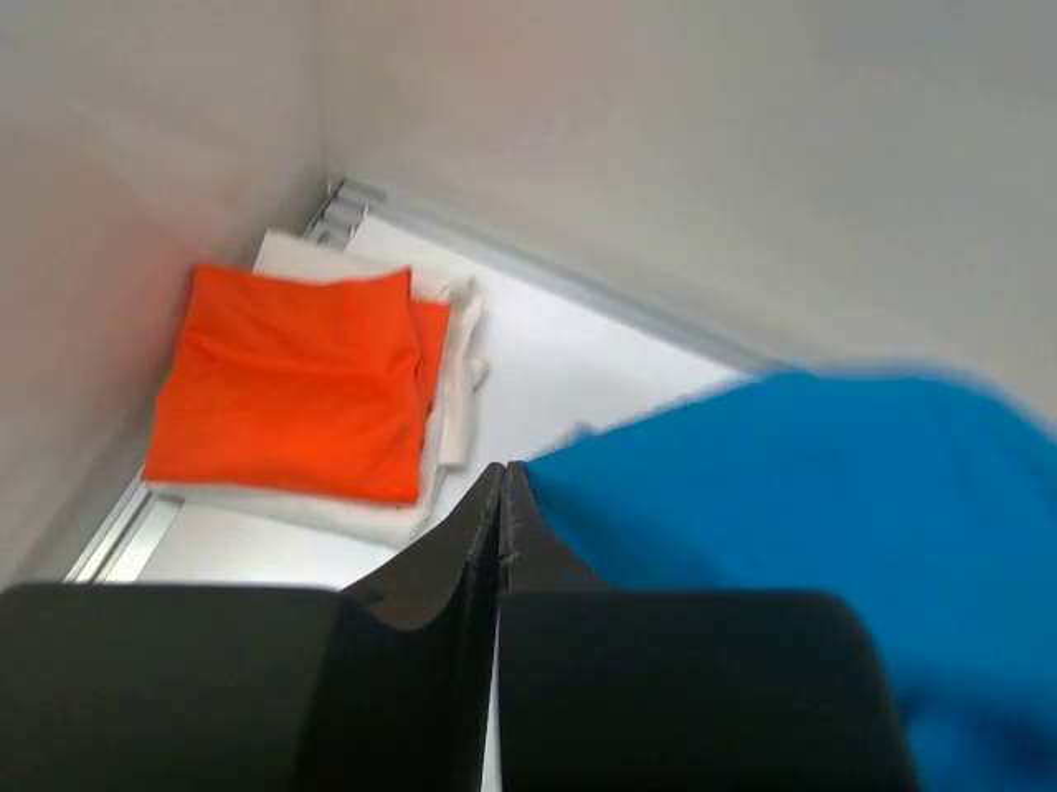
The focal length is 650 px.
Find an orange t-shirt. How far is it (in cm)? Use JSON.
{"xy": [299, 388], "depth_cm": 50.3}
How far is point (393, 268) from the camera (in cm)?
60.3
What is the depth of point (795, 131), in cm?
46.6
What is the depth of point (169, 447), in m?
0.446
